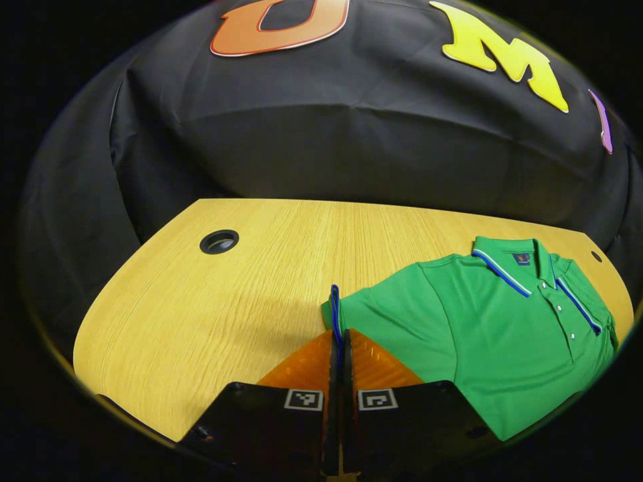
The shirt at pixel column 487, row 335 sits 11.9 cm from the camera.
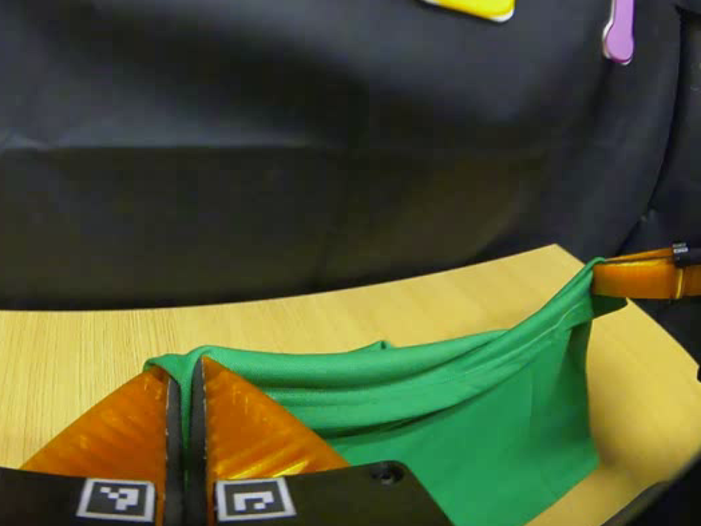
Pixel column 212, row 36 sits 25.5 cm from the camera.
